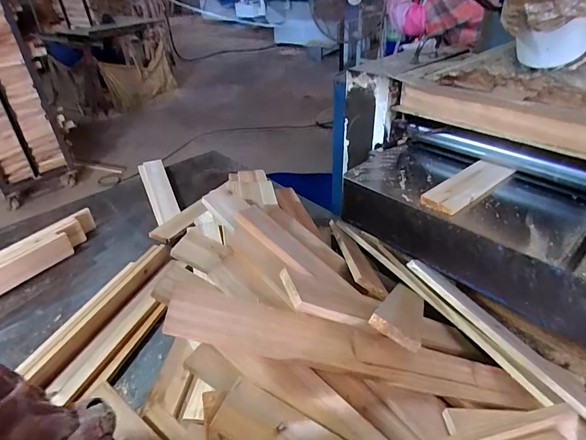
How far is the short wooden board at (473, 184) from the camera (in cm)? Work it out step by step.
Endpoints: (430, 209), (502, 166)
Physical span ≈ 17.2 cm
Apparent span = sqrt((502 - 430)^2 + (209 - 166)^2) = 84 px
Focal length ≈ 380 px
Distance = focal length * physical span / apparent span = 380 * 17.2 / 84 = 77.8 cm
